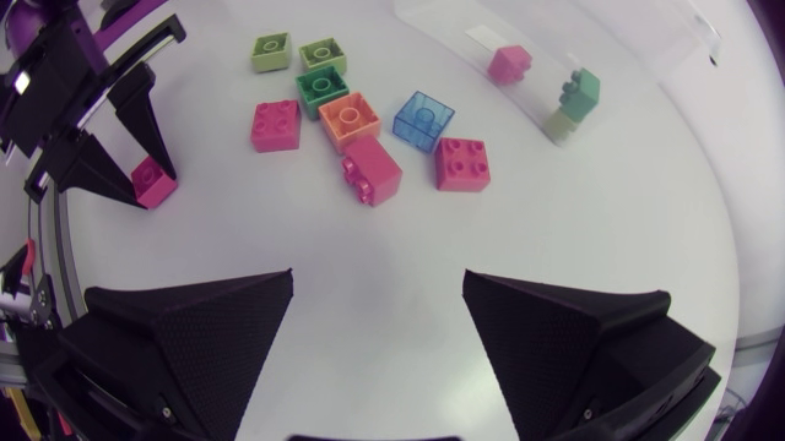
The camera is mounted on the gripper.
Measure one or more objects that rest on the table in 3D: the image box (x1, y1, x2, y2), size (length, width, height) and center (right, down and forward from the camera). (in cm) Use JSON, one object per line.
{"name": "blue translucent toy brick", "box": [392, 92, 455, 153], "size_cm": [3.3, 3.1, 2.3], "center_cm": [2.1, -6.7, 18.7]}

